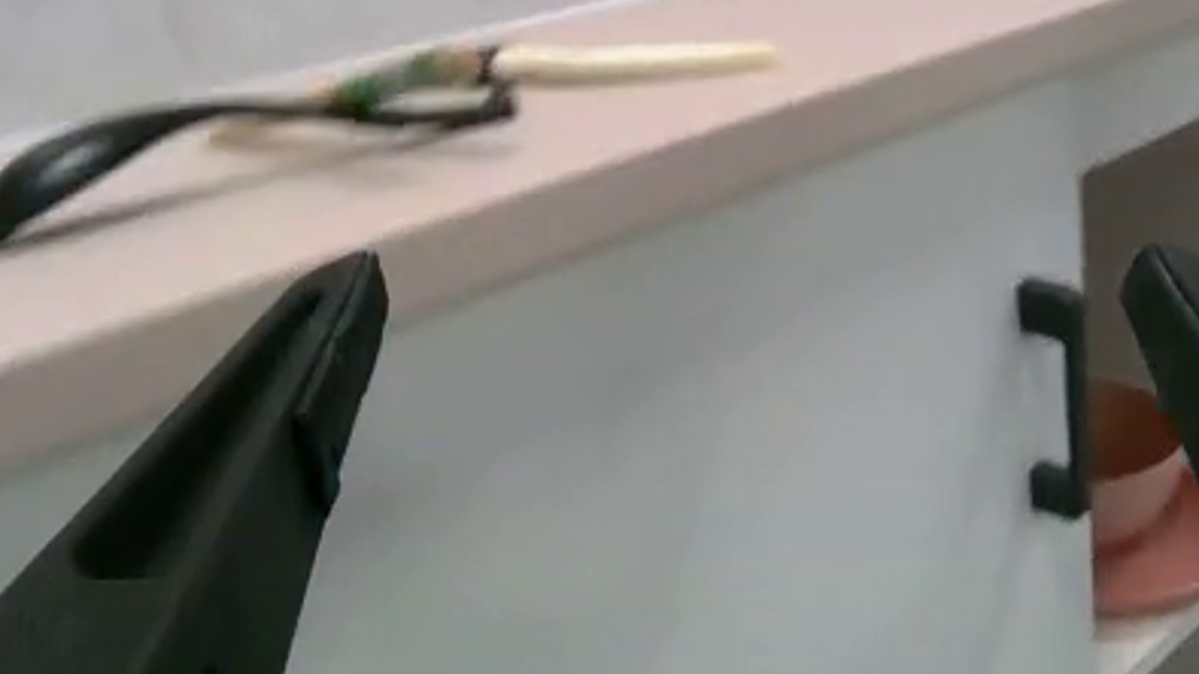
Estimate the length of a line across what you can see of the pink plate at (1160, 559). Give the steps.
Physical size ~ 4.7 cm
Endpoints: (1141, 538), (1194, 597)
Size in pixels = sqrt((1194 - 1141)**2 + (597 - 538)**2) = 79 px
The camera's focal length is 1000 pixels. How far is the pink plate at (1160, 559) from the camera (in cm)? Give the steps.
Distance from the camera = focal length * physical size / size in pixels = 1000 * 4.7 / 79 = 59.5 cm
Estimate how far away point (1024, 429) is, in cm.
35.0
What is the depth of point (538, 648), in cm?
23.0
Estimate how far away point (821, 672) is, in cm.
30.7
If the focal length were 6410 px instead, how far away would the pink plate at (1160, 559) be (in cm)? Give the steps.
Distance from the camera = focal length * physical size / size in pixels = 6410 * 4.7 / 79 = 381.4 cm
